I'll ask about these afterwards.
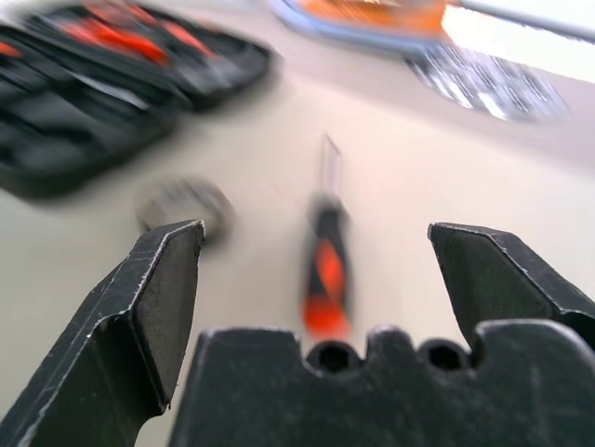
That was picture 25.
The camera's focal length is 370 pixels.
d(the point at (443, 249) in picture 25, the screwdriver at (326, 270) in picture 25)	10 cm
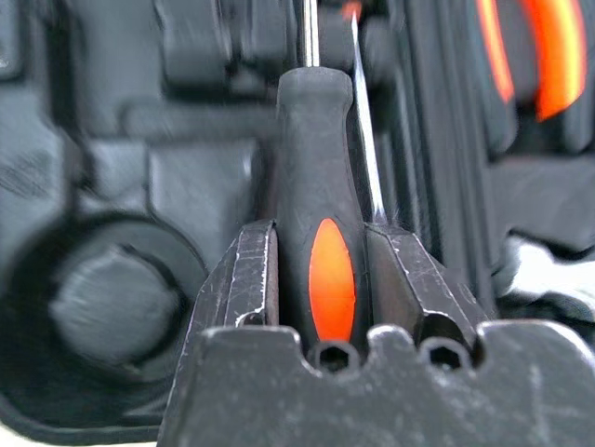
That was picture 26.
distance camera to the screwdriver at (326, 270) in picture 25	19 cm
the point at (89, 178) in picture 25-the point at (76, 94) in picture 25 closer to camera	the point at (89, 178) in picture 25
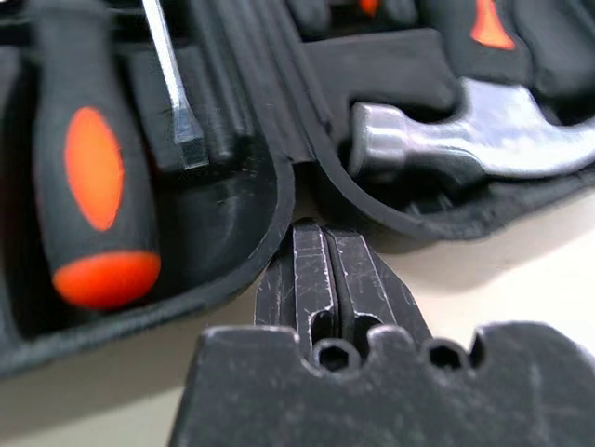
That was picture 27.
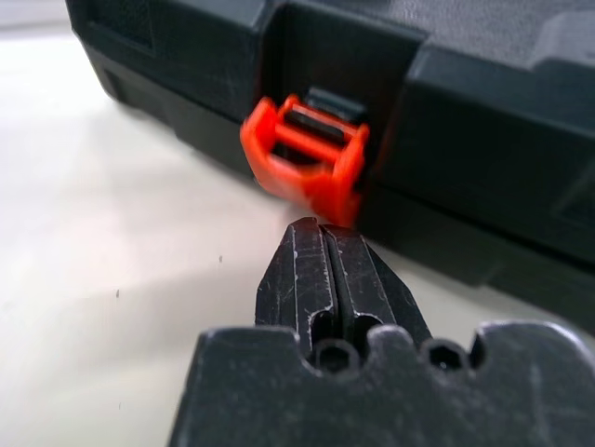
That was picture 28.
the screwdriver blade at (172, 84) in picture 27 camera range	11 cm
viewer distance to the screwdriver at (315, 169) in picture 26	9 cm
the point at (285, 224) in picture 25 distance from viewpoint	22 cm
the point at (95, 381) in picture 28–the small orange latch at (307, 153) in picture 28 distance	7 cm
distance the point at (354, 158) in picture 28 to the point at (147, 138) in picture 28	9 cm
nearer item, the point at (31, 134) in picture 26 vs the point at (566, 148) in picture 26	the point at (31, 134) in picture 26
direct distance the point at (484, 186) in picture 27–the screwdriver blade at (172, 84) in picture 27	10 cm
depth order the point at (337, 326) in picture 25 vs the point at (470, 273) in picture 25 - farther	the point at (337, 326) in picture 25
